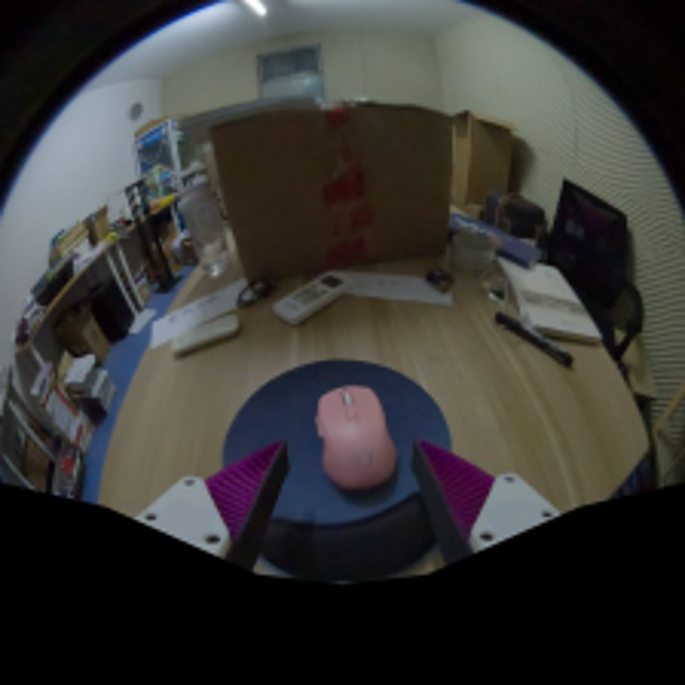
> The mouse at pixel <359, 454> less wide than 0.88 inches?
no
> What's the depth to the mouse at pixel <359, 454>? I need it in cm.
It's roughly 20.1 centimetres from the lens.
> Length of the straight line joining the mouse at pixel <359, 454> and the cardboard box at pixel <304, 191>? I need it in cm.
I'd say 38.7 centimetres.
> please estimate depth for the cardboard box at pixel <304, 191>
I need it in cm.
38.2 centimetres.
